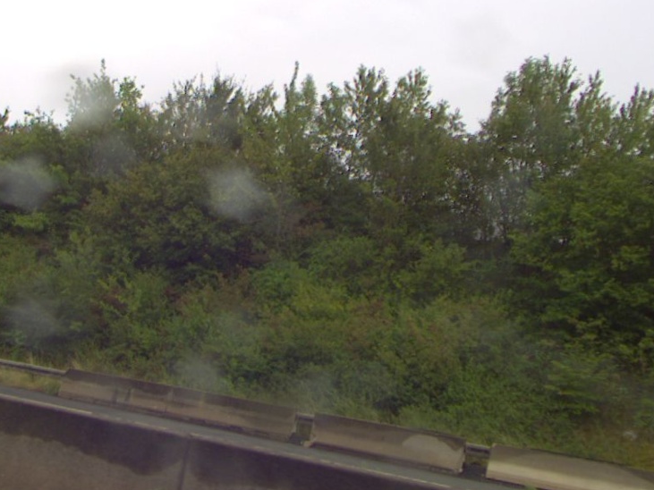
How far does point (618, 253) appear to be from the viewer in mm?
30600

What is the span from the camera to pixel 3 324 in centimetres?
3457

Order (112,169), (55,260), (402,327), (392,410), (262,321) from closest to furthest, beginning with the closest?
(392,410), (402,327), (262,321), (55,260), (112,169)

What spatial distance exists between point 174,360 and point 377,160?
10785 mm

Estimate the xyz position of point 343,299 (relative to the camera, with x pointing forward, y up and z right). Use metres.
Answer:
(32.40, -1.93, 0.51)

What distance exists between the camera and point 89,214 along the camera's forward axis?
38430 mm

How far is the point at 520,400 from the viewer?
28.4 m

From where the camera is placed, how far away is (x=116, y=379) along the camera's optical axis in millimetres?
26353

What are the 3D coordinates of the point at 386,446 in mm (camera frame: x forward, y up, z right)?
(22849, -4958, 1484)

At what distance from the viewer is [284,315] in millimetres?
30485

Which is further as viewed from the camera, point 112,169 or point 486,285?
point 112,169

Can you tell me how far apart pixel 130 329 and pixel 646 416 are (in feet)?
57.9

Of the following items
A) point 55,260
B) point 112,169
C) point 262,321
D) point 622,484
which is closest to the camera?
point 622,484

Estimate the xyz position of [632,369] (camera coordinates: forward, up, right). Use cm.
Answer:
(3038, -394, 962)

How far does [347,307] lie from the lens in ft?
111

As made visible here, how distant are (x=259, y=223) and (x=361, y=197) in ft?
15.7

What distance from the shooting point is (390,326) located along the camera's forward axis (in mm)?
29823

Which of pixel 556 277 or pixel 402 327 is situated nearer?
pixel 402 327

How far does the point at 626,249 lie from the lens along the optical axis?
29573 mm

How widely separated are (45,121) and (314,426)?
79.7ft

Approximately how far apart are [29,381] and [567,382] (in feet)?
56.0

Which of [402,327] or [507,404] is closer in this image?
[507,404]

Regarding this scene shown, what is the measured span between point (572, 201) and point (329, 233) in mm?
10611
